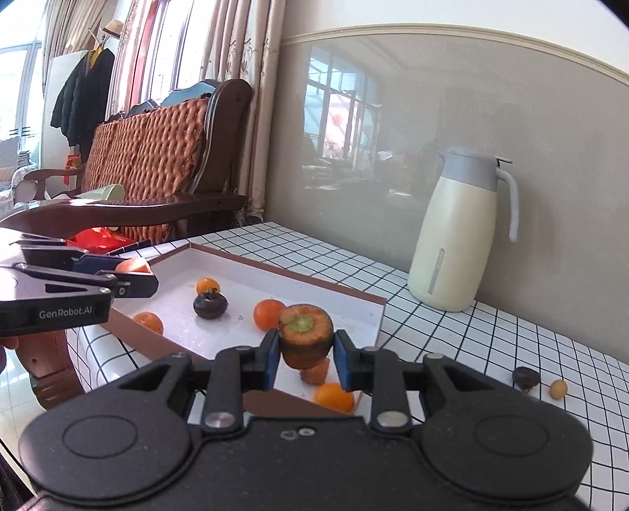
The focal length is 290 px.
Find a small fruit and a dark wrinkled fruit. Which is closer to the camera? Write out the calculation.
Small fruit: pixel (330, 396), depth ≈ 23.5 cm
Dark wrinkled fruit: pixel (210, 304), depth ≈ 35.5 cm
Compare the depths: 23.5 < 35.5
Answer: small fruit
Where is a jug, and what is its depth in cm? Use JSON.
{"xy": [455, 240], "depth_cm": 41.9}
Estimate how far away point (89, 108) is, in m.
1.523
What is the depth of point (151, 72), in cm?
150.2
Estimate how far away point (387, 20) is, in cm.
50.0
